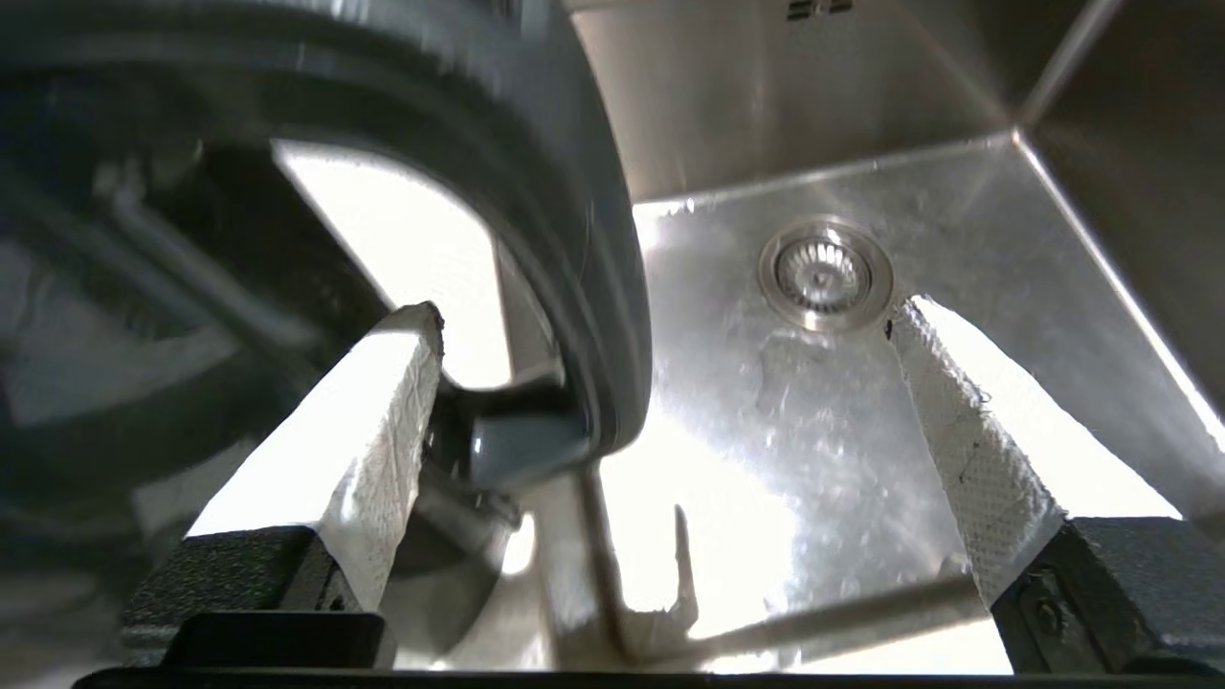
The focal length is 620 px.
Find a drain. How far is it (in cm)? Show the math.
Pixel: (827, 274)
Edges: (768, 301), (884, 254)
Span in pixels = sqrt((884 - 768)^2 + (301 - 254)^2) = 125 px
Real span: about 11.6 cm
Distance = focal length * real span / span in pixels = 620 * 11.6 / 125 = 57.5 cm
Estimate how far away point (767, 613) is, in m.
0.438
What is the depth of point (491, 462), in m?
0.170
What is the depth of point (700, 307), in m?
0.540
